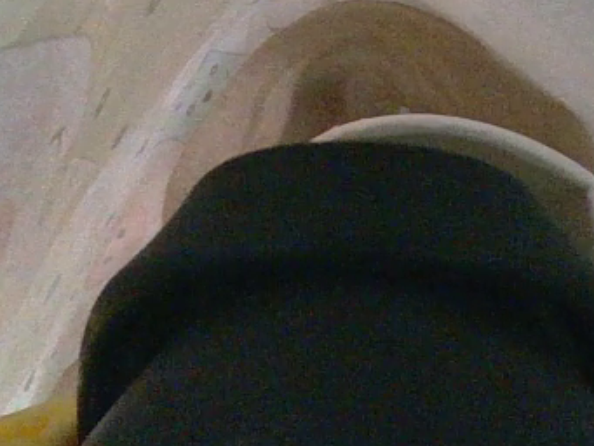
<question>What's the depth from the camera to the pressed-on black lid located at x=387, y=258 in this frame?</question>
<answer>approximately 7.7 cm</answer>
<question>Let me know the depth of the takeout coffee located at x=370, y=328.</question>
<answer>approximately 7.4 cm</answer>
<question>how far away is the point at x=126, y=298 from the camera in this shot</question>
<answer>approximately 7.9 cm</answer>
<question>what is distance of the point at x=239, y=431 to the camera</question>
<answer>approximately 6.4 cm</answer>
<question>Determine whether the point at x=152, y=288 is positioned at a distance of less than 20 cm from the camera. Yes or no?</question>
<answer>yes</answer>
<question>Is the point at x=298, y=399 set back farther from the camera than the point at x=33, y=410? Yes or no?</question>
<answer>no</answer>
